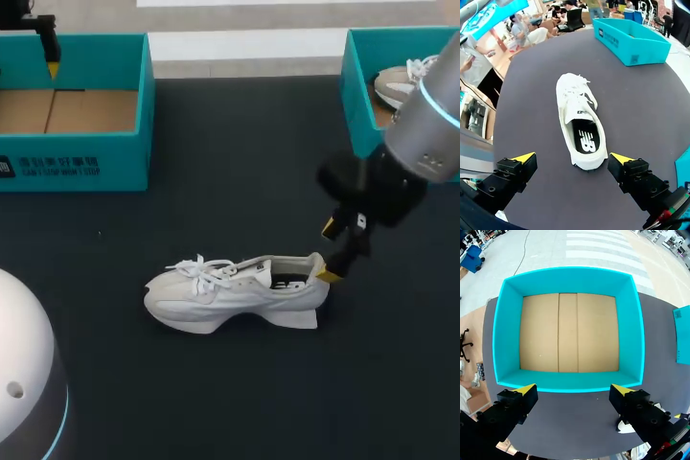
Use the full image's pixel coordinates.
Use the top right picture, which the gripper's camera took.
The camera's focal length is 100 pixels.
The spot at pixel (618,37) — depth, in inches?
11.7 inches

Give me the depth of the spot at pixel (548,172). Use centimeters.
24.2 centimeters

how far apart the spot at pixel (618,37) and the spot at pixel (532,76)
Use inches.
16.9 inches

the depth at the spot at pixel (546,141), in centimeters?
28.4 centimeters

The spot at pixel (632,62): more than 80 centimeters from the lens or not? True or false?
False

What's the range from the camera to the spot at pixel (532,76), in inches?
17.0 inches

